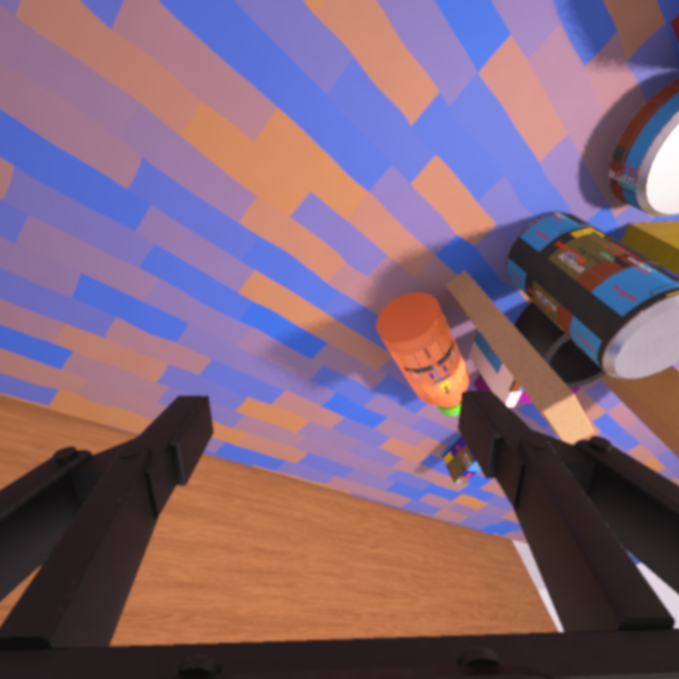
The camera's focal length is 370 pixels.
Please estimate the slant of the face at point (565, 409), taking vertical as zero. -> Approx. 89 degrees.
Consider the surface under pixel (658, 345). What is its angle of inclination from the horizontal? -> Approx. 0 degrees.
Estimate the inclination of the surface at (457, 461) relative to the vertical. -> Approx. 0 degrees.
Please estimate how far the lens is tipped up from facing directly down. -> Approx. 41 degrees.
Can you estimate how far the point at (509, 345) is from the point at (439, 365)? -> Approx. 2.6 in.
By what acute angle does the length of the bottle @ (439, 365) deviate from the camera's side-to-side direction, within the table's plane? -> Approx. 62 degrees.
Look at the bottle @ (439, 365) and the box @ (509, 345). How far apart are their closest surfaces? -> Approx. 0.6 in.
